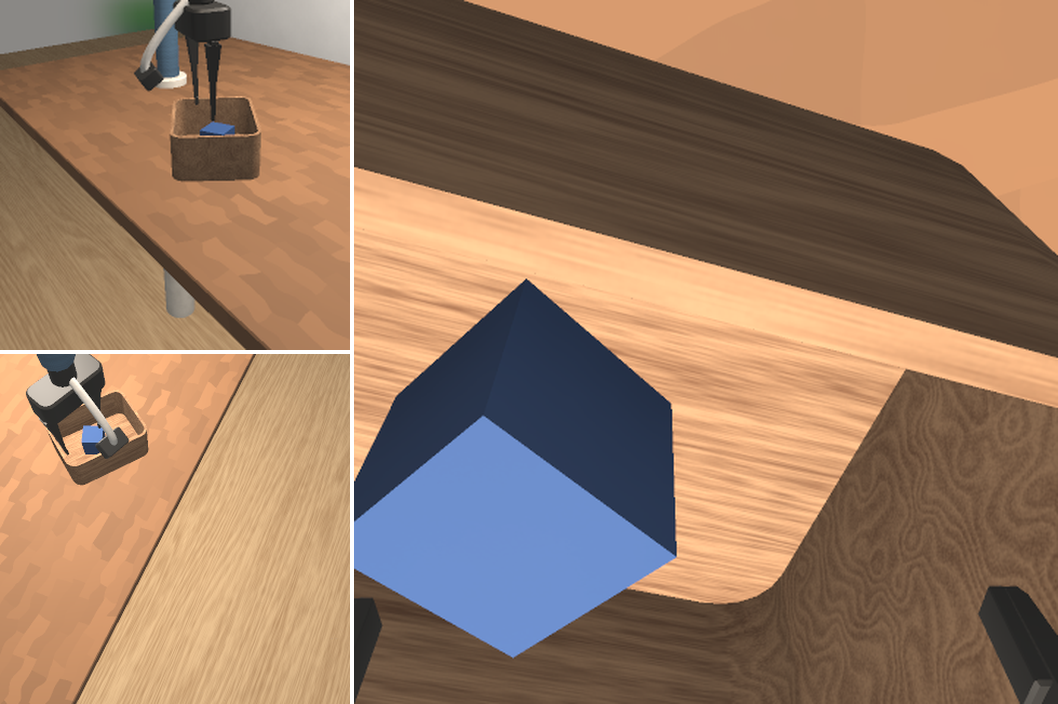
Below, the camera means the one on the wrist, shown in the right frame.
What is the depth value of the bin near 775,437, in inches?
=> approx. 6.4 in
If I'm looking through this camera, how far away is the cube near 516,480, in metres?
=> approx. 0.109 m
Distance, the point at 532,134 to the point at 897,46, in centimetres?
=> approx. 7.5 cm
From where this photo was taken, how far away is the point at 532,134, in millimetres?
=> approx. 72 mm
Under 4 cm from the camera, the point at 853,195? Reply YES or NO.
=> NO
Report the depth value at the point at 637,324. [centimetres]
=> approx. 14.4 cm
